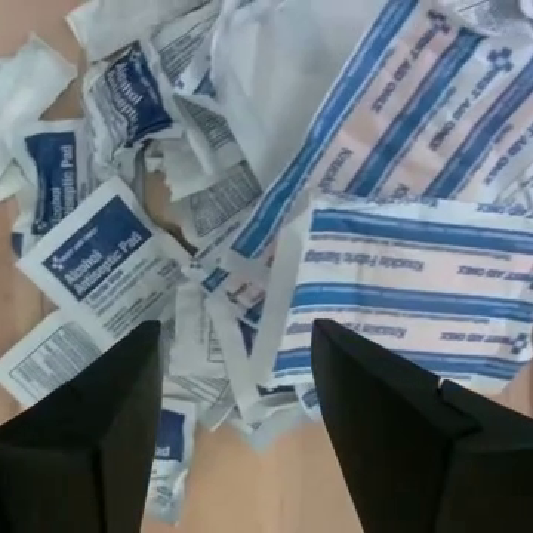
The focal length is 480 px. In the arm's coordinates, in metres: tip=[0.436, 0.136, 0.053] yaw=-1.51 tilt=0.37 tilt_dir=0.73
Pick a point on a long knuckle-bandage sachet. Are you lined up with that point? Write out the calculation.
Long knuckle-bandage sachet: at (452, 101)
Spot straight below the gripper: (260, 325)
Gap right in the image ≈ 0.048 m
Gap up in the image ≈ 0.058 m
Image right, in the arm's axes = (cos(yaw), sin(yaw)) = (cos(-1.51), sin(-1.51)) = (0.061, -0.998)
Image up, in the arm's axes = (-sin(yaw), cos(yaw)) = (0.998, 0.061)
Move = gap right × image right + gap up × image up = 0.048 × (0.061, -0.998) + 0.058 × (0.998, 0.061) = (0.061, -0.044) m
Target = tip + move = (0.436, 0.136) + (0.061, -0.044) = (0.497, 0.092) m
Distance to move = √(0.061² + (-0.044)²) = 0.075 m
Lined up (within 0.02 m)? 0.075 ≥ 0.02, so no
